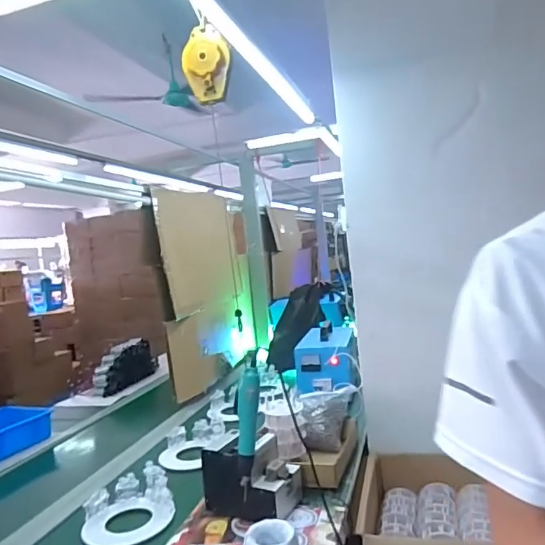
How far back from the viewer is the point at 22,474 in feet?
5.285

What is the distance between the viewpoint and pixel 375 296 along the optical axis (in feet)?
4.964

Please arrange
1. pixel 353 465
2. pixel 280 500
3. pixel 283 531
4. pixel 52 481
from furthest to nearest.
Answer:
1. pixel 52 481
2. pixel 353 465
3. pixel 280 500
4. pixel 283 531

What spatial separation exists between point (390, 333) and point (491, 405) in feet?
3.452

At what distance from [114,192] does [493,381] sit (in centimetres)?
231.5

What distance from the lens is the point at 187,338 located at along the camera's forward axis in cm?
192.6

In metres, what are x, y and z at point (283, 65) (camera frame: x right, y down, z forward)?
(0.052, -0.960, 2.219)

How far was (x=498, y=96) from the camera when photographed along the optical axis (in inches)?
52.12

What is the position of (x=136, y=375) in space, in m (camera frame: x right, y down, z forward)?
(-0.695, 0.527, 2.446)

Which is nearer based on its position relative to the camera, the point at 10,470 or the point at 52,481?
the point at 10,470

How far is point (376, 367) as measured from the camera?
1.493m

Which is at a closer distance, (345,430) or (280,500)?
(280,500)

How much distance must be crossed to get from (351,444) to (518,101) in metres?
1.050

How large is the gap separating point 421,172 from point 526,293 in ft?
3.627

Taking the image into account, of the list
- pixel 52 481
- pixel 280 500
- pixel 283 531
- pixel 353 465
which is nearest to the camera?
pixel 283 531

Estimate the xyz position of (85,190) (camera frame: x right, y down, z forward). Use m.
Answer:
(-0.897, -0.395, 2.298)

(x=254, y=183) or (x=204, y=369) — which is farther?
(x=254, y=183)

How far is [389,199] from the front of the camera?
4.881 feet

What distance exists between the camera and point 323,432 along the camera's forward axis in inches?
53.01

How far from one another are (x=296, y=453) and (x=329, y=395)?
10.62 inches

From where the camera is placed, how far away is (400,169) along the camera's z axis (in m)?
1.470

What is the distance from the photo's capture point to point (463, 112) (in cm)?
137.9

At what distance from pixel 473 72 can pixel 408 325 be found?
29.40 inches
